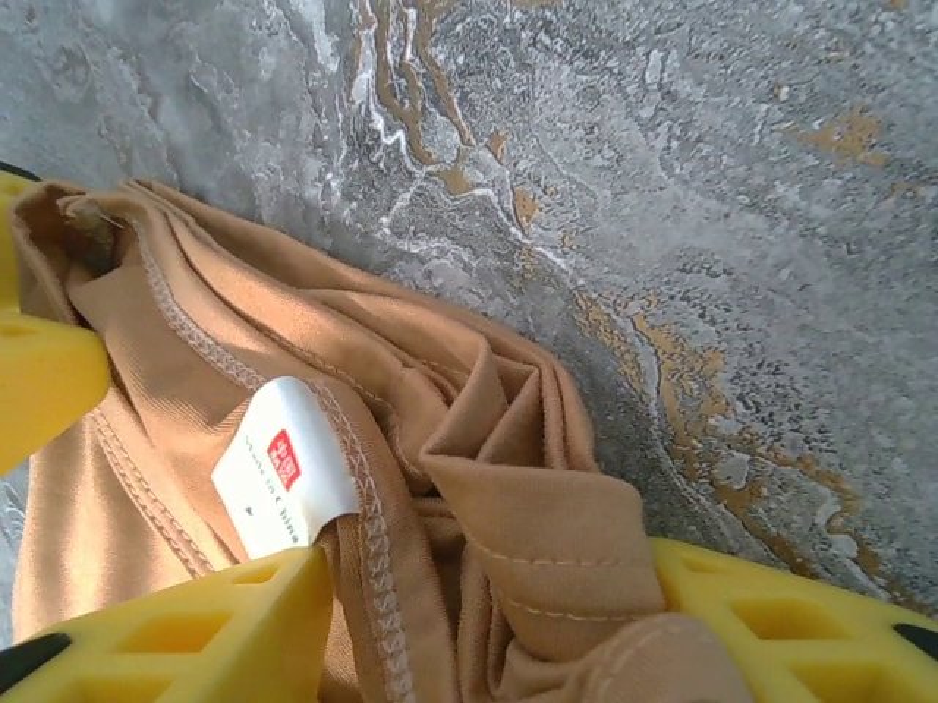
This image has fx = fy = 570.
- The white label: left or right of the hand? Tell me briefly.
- Going by the photo, left.
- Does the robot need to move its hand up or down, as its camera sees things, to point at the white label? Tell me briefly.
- Go up to aim at the white label.
